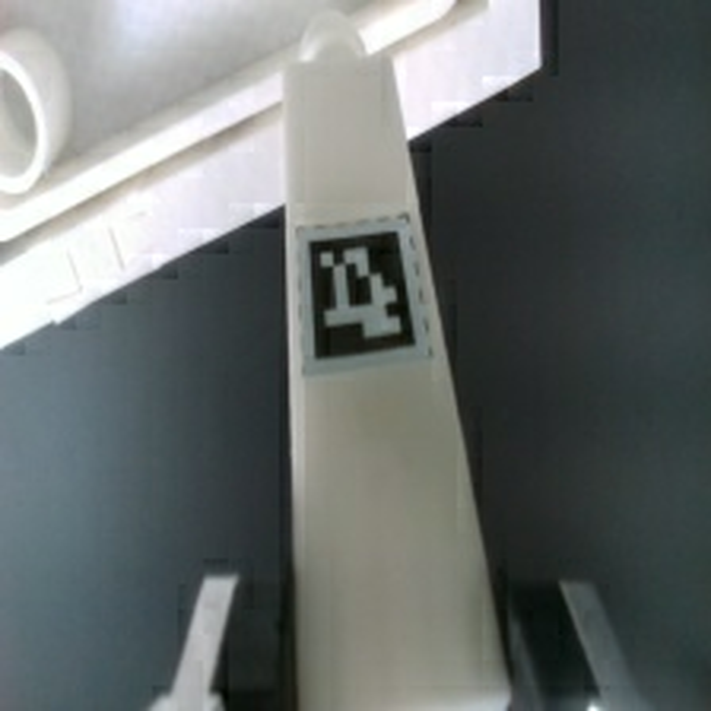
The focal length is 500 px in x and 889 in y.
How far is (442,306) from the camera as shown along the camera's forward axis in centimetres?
27.4

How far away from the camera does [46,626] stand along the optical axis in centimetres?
31.4

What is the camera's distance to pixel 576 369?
292 millimetres

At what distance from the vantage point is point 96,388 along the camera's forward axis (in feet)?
0.891

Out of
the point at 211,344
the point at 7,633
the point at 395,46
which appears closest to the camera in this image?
the point at 395,46

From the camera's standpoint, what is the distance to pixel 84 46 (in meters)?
0.220

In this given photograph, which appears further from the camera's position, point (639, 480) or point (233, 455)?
point (639, 480)

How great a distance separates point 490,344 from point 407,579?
0.216 meters

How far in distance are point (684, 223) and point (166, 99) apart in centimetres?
26.8

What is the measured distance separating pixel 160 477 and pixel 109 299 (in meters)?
0.066

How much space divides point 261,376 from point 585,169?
0.182 meters

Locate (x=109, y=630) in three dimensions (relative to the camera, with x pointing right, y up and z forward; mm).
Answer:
(-159, -100, 318)

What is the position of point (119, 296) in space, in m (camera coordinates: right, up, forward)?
(-0.124, 0.015, 0.258)

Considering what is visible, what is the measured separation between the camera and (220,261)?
0.257 m

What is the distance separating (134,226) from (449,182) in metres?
0.149

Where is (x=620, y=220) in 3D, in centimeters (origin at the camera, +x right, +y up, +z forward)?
(13.9, 3.9, 26.9)

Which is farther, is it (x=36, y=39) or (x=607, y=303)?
(x=607, y=303)

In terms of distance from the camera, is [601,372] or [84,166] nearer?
[84,166]

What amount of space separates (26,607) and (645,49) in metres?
0.391

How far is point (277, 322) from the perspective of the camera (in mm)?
269

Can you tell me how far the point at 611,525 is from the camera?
0.328 metres

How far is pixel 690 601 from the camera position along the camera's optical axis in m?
0.357

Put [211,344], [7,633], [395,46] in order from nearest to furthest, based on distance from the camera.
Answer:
[395,46] < [211,344] < [7,633]
